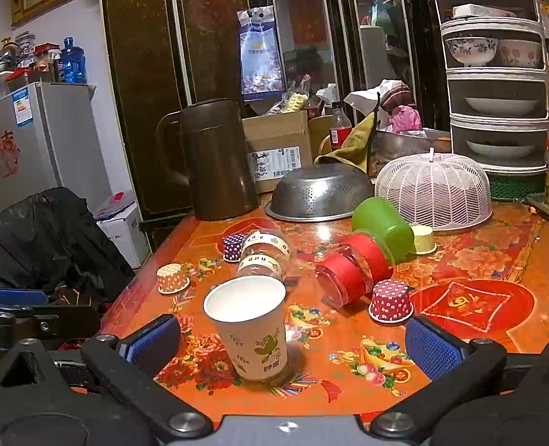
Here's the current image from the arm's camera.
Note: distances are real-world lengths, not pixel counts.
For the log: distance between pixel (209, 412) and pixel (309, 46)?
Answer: about 124.9 cm
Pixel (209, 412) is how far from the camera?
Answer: about 27.3 cm
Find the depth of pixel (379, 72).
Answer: about 123.2 cm
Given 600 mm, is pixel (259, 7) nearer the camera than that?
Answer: nope
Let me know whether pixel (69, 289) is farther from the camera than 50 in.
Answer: nope
